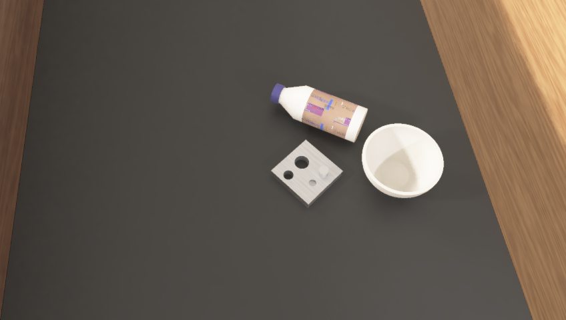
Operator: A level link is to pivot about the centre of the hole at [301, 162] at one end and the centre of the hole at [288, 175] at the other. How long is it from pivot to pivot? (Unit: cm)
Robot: About 2.9 cm.
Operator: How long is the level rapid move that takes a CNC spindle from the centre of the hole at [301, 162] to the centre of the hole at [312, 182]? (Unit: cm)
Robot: About 3.7 cm.
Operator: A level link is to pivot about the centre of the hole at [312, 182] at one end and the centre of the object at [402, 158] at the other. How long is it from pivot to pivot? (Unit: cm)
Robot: About 12.7 cm.
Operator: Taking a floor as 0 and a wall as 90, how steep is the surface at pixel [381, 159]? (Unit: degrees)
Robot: About 42°.
